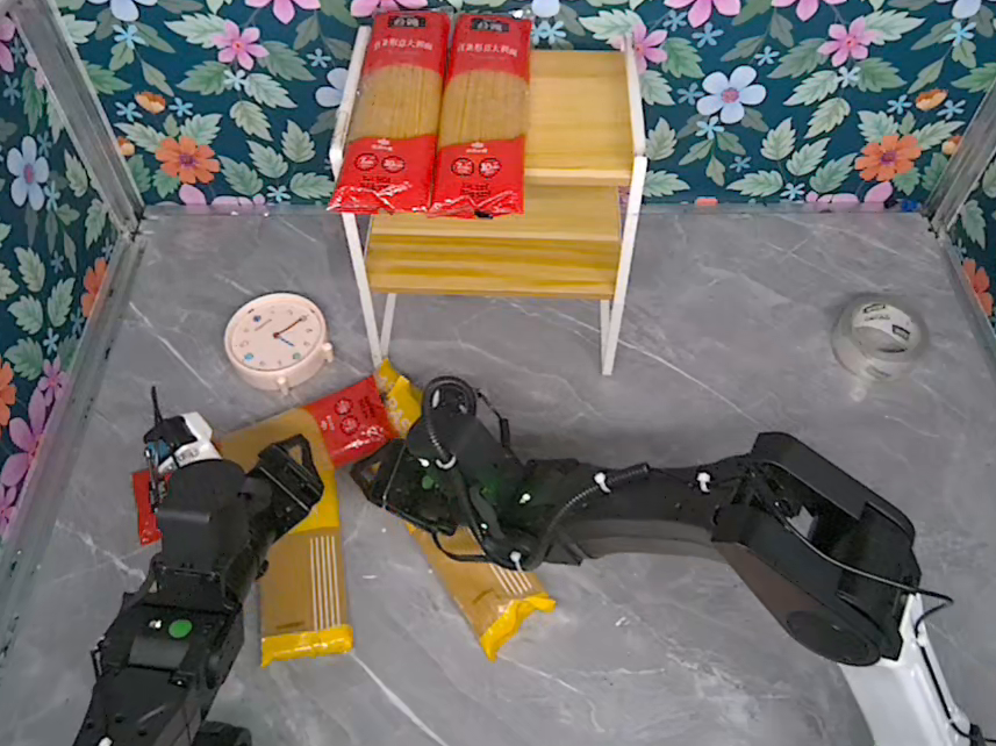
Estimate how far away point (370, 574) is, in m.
0.91
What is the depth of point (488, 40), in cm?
89.0
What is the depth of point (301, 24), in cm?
104.3
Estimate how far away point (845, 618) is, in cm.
50.8
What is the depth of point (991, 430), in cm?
101.2
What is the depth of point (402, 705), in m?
0.82
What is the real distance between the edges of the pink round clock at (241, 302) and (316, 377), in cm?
15.0
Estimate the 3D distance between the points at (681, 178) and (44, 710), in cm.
99.3
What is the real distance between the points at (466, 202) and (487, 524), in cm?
28.0
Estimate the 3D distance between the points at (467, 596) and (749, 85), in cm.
72.7
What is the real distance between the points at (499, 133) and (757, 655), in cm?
57.8
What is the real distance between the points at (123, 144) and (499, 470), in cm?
78.2
